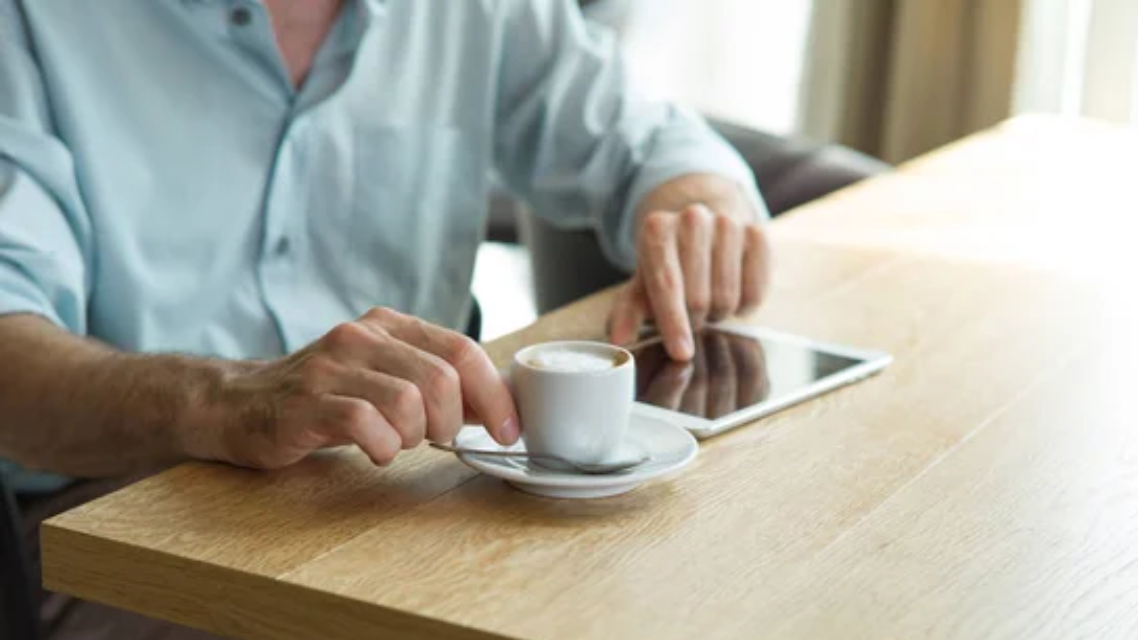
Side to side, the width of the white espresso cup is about 0.07 meters.
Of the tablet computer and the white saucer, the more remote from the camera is the tablet computer.
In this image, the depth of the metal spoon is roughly 1.36 meters.
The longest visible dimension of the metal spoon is 0.11 meters.
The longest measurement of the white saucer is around 0.12 meters.
